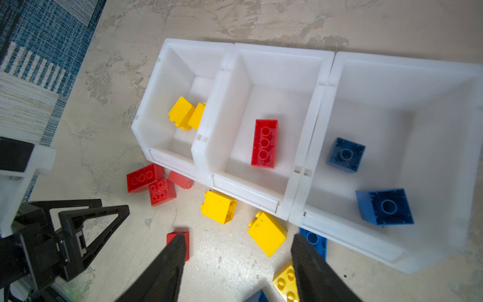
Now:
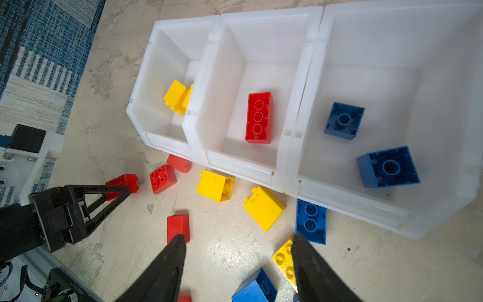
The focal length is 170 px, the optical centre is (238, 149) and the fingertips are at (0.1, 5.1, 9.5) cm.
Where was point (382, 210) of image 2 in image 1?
[379, 245]
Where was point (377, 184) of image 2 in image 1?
[376, 221]
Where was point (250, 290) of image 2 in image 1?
out of view
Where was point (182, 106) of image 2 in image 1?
[187, 124]
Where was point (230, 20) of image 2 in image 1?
[244, 50]
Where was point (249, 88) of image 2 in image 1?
[256, 112]
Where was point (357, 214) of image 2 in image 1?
[356, 247]
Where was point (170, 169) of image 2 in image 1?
[170, 184]
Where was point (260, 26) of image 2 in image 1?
[273, 60]
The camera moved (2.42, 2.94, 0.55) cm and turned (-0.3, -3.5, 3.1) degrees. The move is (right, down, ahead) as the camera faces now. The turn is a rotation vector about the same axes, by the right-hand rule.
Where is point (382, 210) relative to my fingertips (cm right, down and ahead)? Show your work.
In image 1: (379, 245)
Lens distortion: small, but non-square pixels can throw off triangulation
Depth by eye ≈ 15.4 cm
Right of the camera ≈ 13.1 cm
Down from the camera ≈ 5.1 cm
From the fingertips = (right, down, depth) - fingertips = (13.1, 5.1, 15.4) - (0.1, 5.1, 9.5) = (13.0, 0.0, 5.9) cm
Would closing now pinch that exact spot? no
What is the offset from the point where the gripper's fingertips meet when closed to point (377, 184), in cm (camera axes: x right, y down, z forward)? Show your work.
In image 1: (376, 221)
Lens distortion: small, but non-square pixels can throw off triangulation
Depth by eye ≈ 15.9 cm
Right of the camera ≈ 13.1 cm
Down from the camera ≈ 3.0 cm
From the fingertips = (right, down, depth) - fingertips = (13.1, 3.0, 15.9) - (0.1, 5.1, 9.5) = (13.0, -2.1, 6.4) cm
Would closing now pinch that exact spot? no
